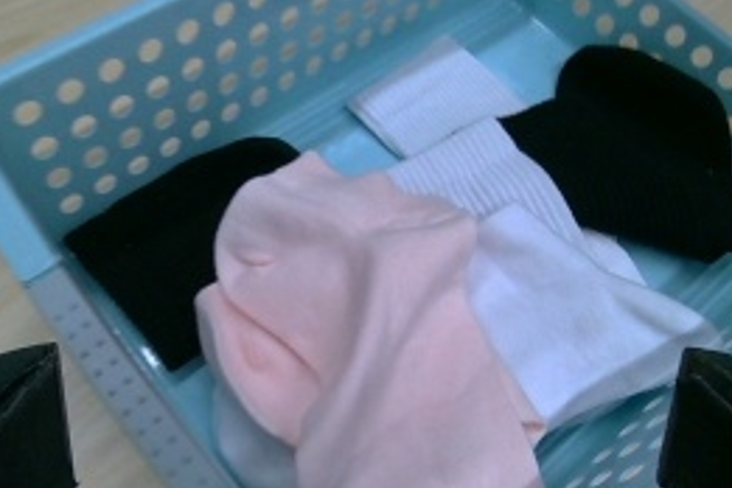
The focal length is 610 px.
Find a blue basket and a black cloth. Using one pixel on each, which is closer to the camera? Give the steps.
Blue basket: at (186, 74), depth ~ 22.1 cm
Black cloth: at (624, 138), depth ~ 26.5 cm
Depths: 22.1 < 26.5
Answer: blue basket
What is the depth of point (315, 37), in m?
0.254
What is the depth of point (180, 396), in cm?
22.4
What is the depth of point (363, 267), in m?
0.211
